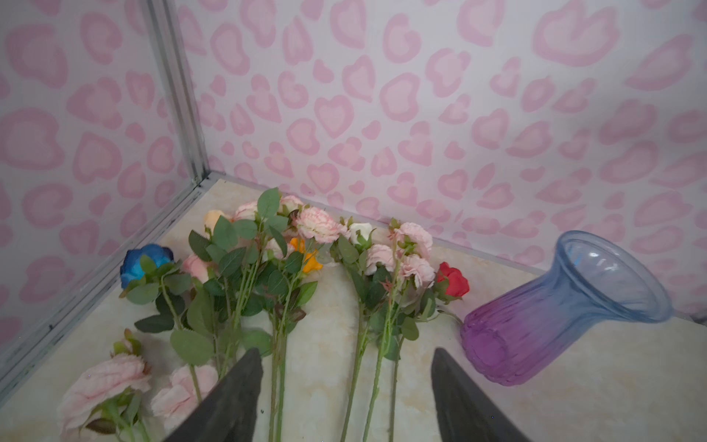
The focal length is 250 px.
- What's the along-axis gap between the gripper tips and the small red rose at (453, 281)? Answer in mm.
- 278 millimetres
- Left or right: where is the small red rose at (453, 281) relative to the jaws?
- right
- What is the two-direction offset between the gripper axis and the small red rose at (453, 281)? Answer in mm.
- 195 millimetres to the right, then 194 millimetres down
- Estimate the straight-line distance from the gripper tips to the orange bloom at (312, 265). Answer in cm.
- 32.2 centimetres
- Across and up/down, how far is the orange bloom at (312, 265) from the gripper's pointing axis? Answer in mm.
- 49 millimetres to the left, then 158 millimetres down
